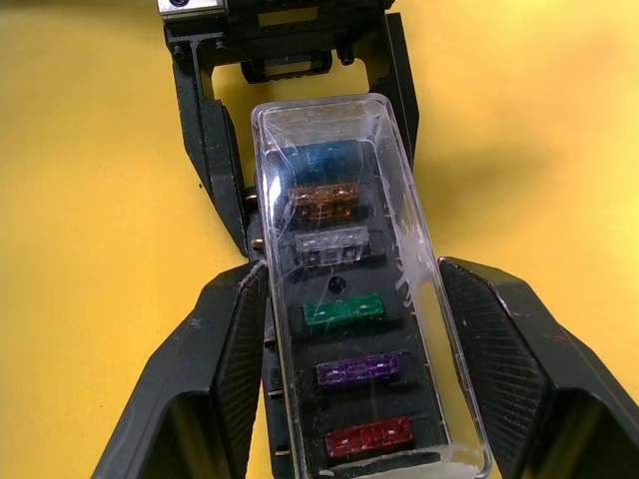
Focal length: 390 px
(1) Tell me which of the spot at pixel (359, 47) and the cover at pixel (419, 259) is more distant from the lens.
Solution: spot at pixel (359, 47)
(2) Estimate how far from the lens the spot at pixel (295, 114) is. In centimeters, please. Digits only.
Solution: 11.1
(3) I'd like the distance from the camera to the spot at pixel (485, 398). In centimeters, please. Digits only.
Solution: 7.6
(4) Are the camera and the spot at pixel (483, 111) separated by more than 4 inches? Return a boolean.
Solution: True
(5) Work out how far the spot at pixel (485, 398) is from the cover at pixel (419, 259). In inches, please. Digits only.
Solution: 1.4
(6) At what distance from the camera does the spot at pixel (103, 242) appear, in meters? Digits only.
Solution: 0.135
